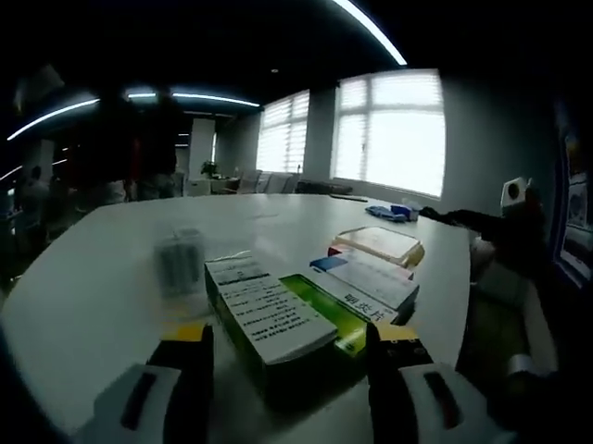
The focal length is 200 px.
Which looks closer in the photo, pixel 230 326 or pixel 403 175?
pixel 230 326

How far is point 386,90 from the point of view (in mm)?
2016

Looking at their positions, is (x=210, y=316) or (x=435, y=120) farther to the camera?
(x=435, y=120)

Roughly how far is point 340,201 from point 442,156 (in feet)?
5.519

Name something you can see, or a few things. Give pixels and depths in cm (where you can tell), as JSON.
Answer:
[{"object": "green box", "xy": [326, 311]}, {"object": "white table", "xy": [102, 296]}, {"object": "small clear box", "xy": [178, 262]}, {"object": "flat tan tray", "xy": [378, 242], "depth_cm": 40.1}, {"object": "white-and-blue box", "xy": [369, 282], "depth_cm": 20.7}, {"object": "white-and-green box", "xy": [269, 319], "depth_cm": 11.1}]

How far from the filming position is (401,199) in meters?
2.234

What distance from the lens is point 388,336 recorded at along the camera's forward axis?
0.261ft

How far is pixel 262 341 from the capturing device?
0.093m

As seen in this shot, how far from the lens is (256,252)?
0.345m

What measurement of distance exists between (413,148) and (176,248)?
8.814 feet

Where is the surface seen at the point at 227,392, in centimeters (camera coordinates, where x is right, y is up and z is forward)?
(-4.6, -10.9, 9.6)

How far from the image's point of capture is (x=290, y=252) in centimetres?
35.9

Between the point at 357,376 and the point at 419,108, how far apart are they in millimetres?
2864

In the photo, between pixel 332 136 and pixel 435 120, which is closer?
pixel 435 120

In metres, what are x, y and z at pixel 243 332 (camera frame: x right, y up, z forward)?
(-0.028, -0.056, 0.098)

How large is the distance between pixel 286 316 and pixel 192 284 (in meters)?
0.135

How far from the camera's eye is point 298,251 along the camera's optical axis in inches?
14.45

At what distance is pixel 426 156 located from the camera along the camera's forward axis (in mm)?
1865
